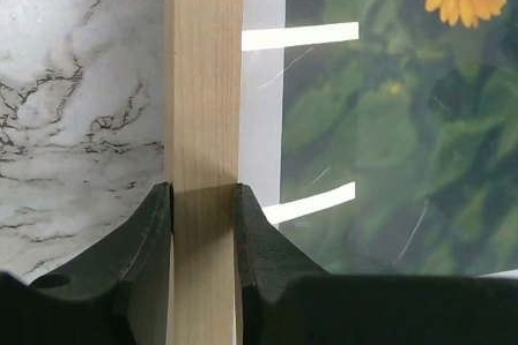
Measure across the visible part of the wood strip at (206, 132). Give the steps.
True size ≈ 2.2 cm
Opposite edges: (167, 132), (237, 132)
Apparent size = 237 − 167 = 70 px
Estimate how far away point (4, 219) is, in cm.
17.9
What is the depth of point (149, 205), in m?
0.122
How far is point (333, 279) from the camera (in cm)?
3.4
